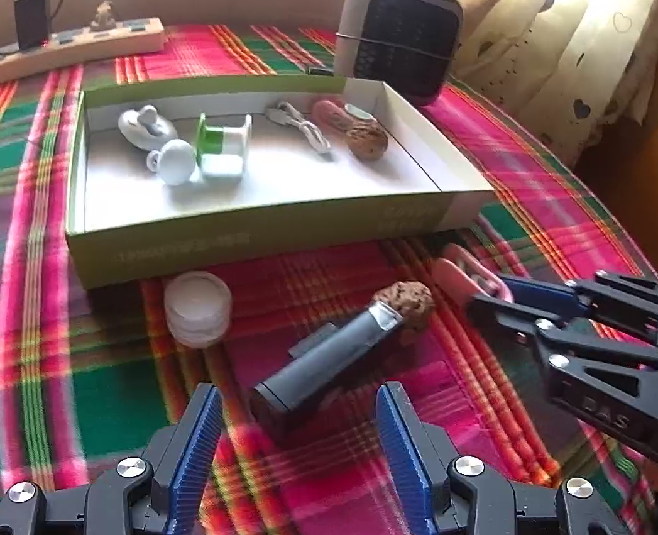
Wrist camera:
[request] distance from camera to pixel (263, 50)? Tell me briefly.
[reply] Its depth is about 15.9 in.
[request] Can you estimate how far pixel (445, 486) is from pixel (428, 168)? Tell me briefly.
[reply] Approximately 9.8 in.
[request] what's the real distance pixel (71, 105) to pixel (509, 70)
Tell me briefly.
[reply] The distance is about 31.2 in.
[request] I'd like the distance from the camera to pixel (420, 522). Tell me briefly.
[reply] Roughly 2.6 in from the viewpoint.
